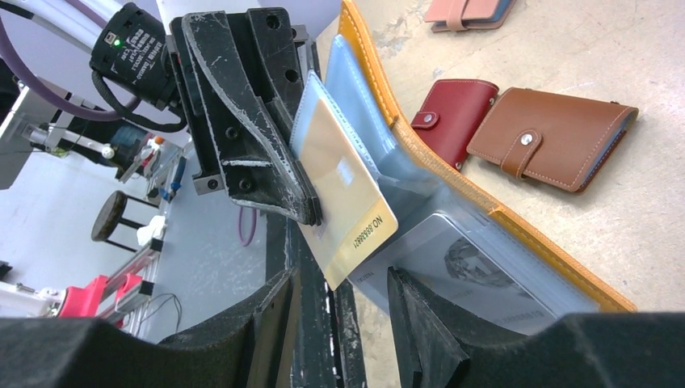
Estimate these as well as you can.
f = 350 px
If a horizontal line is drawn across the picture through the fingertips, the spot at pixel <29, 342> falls below it.
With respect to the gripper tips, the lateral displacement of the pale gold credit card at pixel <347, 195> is 0.2 cm right.
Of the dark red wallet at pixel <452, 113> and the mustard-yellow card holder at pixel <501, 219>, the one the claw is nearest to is the mustard-yellow card holder.
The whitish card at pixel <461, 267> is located 5.2 cm from the end effector's fingertips.
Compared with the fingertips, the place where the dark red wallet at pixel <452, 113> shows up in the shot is higher.
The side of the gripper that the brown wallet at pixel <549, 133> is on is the right.
